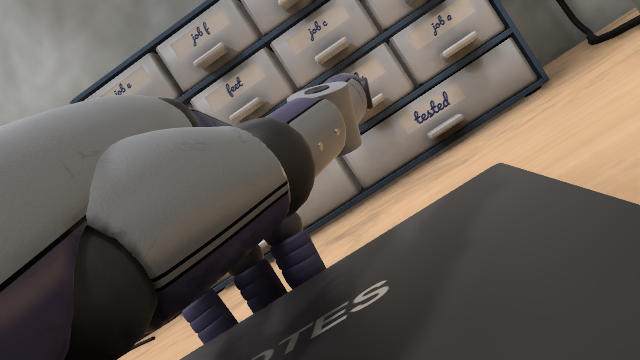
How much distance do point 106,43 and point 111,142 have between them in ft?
1.886

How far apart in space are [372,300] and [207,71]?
0.328m

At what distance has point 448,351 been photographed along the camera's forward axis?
7.2cm

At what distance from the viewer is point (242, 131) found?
11.0 centimetres

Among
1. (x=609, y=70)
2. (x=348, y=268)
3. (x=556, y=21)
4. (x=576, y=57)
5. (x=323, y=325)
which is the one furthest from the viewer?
(x=556, y=21)

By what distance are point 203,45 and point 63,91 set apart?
0.996ft

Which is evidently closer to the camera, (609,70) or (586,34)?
(609,70)

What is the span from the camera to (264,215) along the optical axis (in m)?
0.104

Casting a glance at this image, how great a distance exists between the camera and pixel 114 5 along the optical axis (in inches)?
23.62

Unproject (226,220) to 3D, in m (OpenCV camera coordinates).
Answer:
(-0.017, 0.007, 0.094)

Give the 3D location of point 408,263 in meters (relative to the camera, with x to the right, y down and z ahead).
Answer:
(0.021, 0.020, 0.123)

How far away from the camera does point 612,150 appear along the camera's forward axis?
5.90 inches

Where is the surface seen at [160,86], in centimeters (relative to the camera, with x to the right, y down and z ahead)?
(-12.7, -7.4, 41.0)

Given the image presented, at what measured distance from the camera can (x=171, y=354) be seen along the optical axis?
288mm

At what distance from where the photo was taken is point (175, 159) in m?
0.092

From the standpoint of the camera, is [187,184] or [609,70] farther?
[609,70]

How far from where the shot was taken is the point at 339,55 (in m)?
0.393

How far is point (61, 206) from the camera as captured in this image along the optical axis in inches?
2.92

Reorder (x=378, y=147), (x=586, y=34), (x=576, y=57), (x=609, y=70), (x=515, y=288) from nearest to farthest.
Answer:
(x=515, y=288) < (x=609, y=70) < (x=378, y=147) < (x=576, y=57) < (x=586, y=34)

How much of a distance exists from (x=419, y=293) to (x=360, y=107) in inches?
3.03

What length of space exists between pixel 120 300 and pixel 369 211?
0.264m

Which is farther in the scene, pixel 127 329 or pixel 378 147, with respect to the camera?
pixel 378 147

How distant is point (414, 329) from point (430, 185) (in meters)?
0.205
